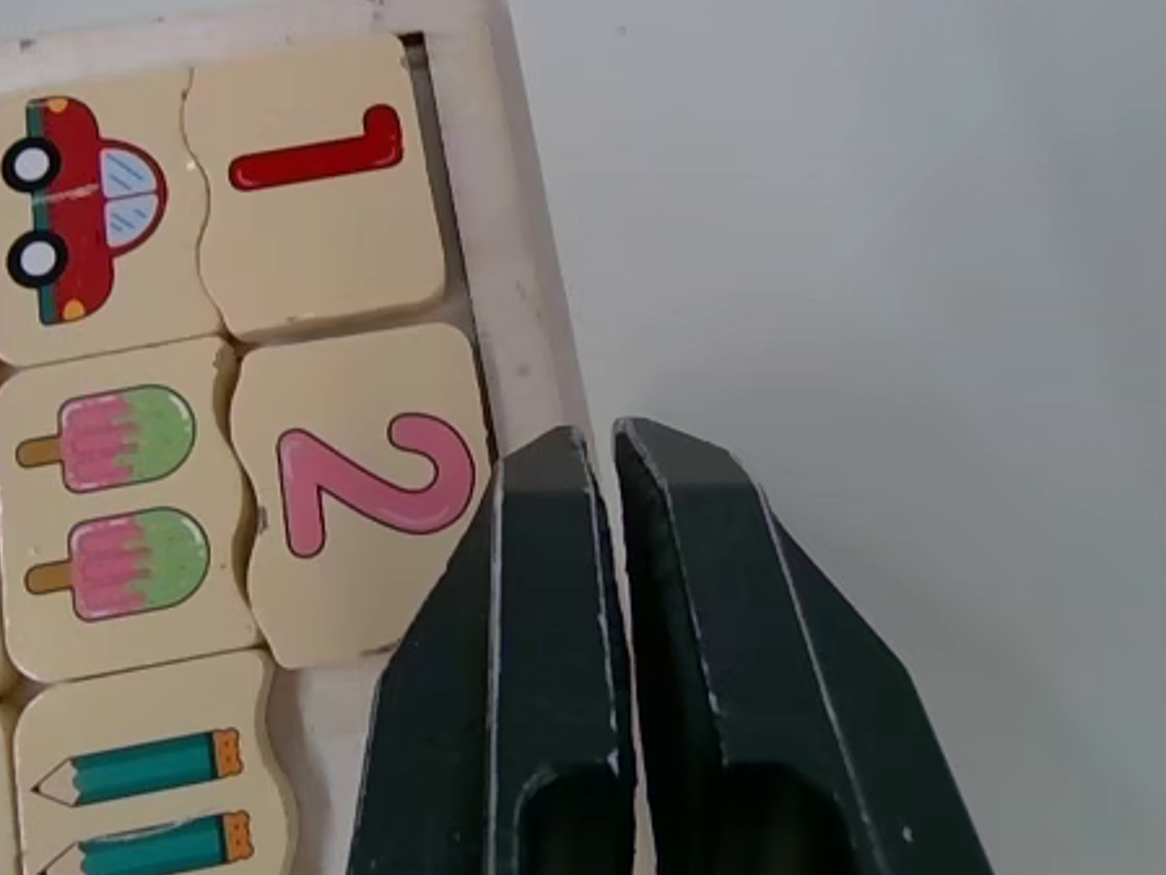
A puck slides from the pale-wood puzzle board at [133, 341] horizontally toward the left border of the image. Will it go over the image's central vertical line? Answer: No
If you stood in front of the camera facing into its lens, which hand would be on the side of the pale-wood puzzle board at [133, 341]: right or left? Answer: Right
